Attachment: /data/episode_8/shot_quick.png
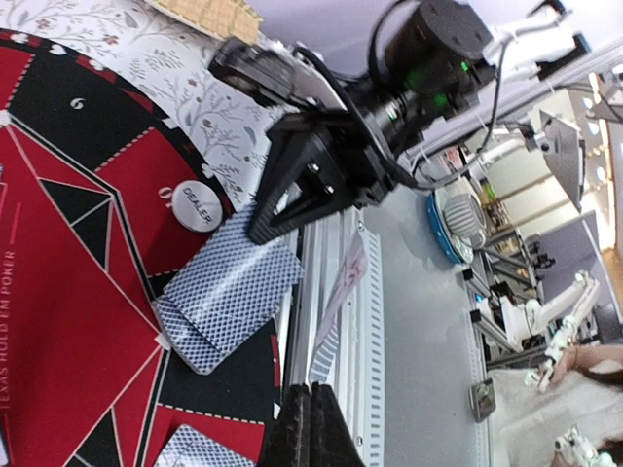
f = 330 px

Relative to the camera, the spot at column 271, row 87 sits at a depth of 7 in.
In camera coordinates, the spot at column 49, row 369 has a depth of 5 in.
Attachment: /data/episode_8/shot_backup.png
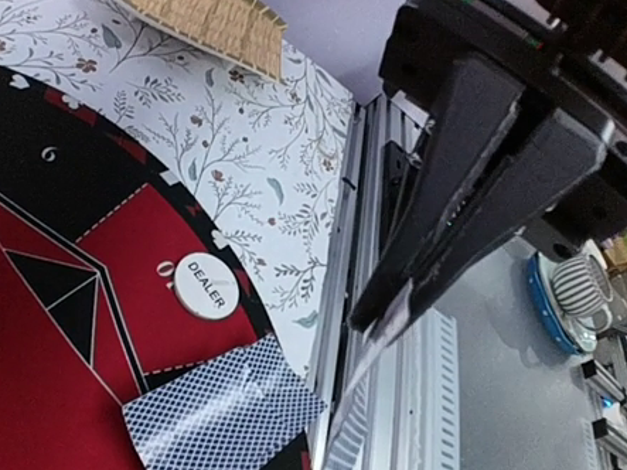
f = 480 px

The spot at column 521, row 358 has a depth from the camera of 22 in.
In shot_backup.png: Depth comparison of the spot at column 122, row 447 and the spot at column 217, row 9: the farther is the spot at column 217, row 9.
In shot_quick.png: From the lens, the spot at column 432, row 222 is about 26 in away.
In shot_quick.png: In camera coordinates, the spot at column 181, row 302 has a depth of 8 in.
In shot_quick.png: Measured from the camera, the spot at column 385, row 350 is 15 in away.
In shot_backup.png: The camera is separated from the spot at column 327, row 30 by 25 in.
